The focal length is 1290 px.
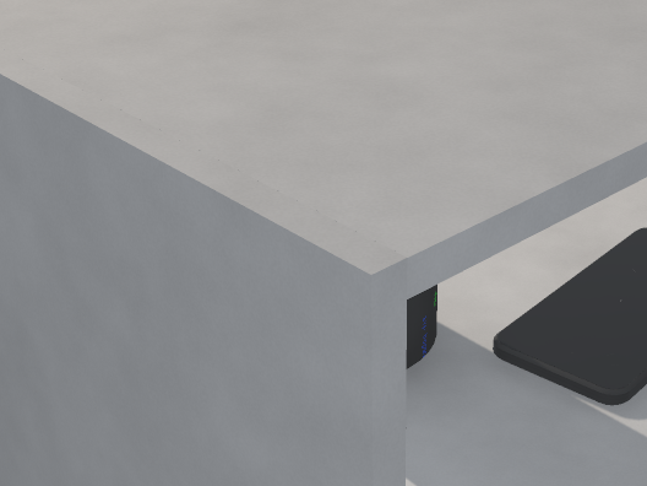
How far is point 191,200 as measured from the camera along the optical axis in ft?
1.053

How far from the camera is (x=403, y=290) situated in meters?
0.284

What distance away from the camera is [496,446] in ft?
1.726

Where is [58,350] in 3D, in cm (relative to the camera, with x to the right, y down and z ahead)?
(-8.5, 3.4, 41.8)

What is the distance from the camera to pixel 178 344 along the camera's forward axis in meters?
0.353

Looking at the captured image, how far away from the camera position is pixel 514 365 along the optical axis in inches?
22.61

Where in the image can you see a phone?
[626,314]

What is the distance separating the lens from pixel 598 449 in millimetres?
522

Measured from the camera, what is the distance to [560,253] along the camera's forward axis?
2.172ft

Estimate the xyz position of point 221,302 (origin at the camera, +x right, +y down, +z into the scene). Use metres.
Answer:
(-0.026, 0.015, 0.327)

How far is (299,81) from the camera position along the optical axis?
0.371 metres
